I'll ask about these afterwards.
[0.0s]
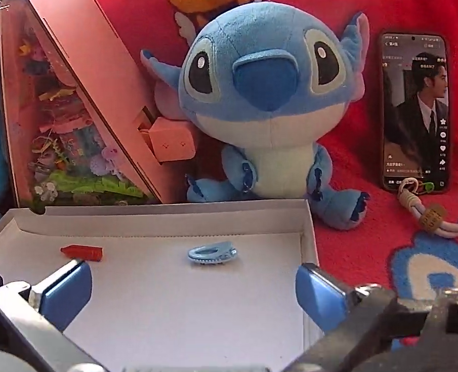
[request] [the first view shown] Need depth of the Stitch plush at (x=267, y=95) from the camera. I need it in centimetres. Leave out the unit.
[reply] 26.6
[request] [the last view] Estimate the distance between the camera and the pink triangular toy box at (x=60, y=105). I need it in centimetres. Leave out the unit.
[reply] 31.4
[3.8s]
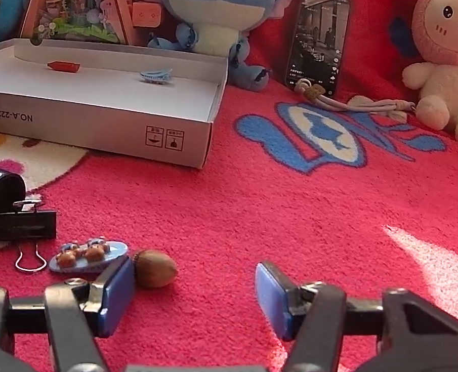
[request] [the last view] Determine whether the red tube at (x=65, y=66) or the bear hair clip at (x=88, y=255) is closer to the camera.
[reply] bear hair clip
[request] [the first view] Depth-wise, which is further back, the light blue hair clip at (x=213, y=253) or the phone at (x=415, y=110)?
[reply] phone
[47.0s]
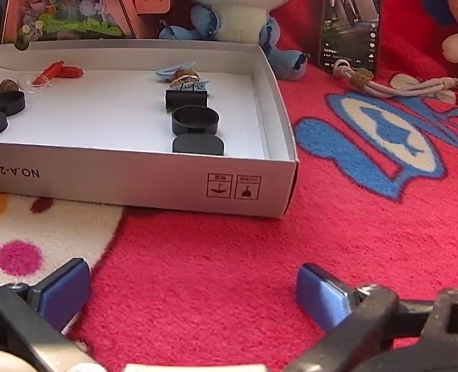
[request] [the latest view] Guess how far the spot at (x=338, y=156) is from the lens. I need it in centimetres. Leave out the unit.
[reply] 25.9
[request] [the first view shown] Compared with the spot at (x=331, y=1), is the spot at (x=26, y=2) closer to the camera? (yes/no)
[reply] Yes
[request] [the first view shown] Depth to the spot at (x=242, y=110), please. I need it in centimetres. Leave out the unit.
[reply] 27.8
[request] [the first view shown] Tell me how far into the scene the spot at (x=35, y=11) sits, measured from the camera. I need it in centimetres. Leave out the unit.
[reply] 24.2
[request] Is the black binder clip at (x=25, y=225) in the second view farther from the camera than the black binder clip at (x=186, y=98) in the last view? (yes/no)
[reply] No
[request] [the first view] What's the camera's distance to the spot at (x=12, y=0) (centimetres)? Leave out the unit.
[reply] 23.9
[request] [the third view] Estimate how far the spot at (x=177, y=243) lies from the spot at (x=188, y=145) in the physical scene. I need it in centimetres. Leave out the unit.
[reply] 8.3
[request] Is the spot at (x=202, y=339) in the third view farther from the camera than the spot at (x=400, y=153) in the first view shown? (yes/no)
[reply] No
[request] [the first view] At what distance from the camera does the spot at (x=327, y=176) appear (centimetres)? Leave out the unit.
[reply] 31.6
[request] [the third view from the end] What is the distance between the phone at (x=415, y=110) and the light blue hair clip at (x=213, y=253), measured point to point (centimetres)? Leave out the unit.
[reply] 24.4
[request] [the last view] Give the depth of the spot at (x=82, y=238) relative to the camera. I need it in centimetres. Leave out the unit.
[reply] 17.3
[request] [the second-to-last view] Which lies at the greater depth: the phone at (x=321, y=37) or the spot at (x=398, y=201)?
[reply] phone at (x=321, y=37)
